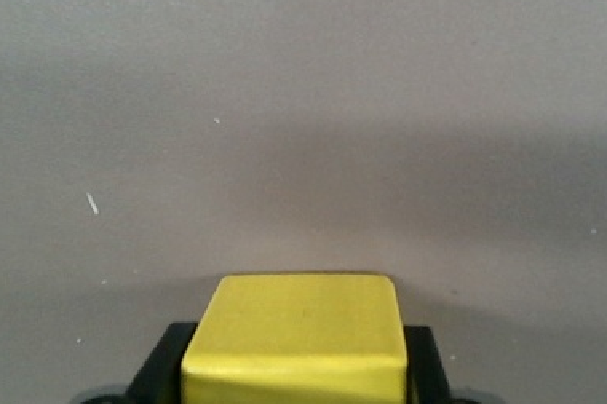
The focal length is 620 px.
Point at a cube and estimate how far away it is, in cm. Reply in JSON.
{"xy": [294, 380], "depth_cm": 13.0}
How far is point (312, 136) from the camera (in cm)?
17.2
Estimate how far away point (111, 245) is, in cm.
17.8
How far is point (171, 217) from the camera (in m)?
0.176
